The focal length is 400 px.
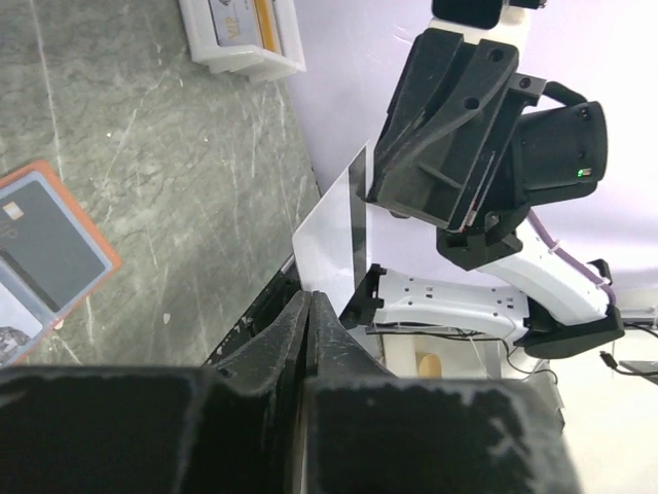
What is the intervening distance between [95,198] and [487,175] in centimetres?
31.6

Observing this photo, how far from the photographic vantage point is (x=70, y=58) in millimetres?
338

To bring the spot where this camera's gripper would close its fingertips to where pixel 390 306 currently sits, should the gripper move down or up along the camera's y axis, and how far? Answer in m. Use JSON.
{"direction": "down", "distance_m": 0.053}

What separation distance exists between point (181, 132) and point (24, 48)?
0.161 meters

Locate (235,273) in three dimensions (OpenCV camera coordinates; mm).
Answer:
(-117, 30, 513)

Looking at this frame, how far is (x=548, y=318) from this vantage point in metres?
0.485

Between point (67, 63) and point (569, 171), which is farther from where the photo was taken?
point (67, 63)

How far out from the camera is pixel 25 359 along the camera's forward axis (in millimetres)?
285

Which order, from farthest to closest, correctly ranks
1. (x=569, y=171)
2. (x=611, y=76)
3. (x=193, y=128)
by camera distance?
(x=611, y=76), (x=193, y=128), (x=569, y=171)

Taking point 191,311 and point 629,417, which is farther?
point 629,417

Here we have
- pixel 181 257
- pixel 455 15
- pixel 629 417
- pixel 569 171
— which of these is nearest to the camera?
pixel 455 15

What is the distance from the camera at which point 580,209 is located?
0.693 m

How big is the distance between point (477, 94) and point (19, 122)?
0.320 m

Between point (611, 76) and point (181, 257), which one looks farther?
point (611, 76)

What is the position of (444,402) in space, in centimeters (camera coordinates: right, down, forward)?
(0.9, 1.2, 3.2)

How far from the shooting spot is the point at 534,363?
2.873 feet

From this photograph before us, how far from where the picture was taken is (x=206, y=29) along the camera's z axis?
44.4cm

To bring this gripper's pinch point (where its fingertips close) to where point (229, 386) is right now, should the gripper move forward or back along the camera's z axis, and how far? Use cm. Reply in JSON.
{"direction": "back", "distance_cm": 10.9}

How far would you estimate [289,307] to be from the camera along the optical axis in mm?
119

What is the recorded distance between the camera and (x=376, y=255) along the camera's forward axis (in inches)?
34.25

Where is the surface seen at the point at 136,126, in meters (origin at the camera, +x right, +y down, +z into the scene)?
(-0.188, -0.121, 0.393)

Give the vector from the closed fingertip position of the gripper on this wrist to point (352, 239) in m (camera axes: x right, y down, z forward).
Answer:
(0.010, -0.023, 0.032)

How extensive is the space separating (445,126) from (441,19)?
97 mm

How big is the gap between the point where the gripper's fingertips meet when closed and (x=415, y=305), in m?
0.381

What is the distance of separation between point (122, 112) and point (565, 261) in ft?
1.536

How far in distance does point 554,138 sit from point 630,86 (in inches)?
17.61

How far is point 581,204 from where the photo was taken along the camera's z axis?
689mm
